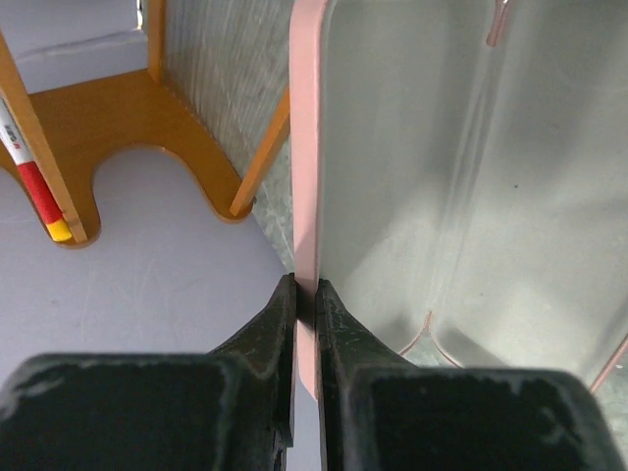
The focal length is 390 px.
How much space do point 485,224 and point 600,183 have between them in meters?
0.054

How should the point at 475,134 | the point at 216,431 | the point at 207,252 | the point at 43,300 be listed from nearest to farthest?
the point at 216,431, the point at 475,134, the point at 43,300, the point at 207,252

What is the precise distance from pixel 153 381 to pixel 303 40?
0.266ft

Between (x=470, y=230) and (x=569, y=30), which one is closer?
(x=569, y=30)

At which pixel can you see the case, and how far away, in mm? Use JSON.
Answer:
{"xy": [412, 177], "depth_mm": 178}

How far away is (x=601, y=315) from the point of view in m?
0.167

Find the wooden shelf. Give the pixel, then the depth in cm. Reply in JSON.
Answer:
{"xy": [129, 118], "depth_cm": 38.3}

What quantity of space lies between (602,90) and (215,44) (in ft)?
0.921

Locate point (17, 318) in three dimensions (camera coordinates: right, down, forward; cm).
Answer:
(-26.3, 7.1, 33.8)

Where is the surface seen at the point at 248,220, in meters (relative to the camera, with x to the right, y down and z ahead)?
(-0.075, -0.021, 0.451)

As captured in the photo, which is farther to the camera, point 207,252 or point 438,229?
point 207,252

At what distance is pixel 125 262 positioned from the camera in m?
0.387

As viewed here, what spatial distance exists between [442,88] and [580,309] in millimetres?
117

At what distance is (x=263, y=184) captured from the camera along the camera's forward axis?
0.372 meters

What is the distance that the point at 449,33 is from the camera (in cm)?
15.5

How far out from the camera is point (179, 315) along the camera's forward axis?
395 mm

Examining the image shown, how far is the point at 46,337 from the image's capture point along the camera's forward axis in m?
0.344

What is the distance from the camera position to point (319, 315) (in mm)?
105

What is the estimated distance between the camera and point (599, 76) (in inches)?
5.18
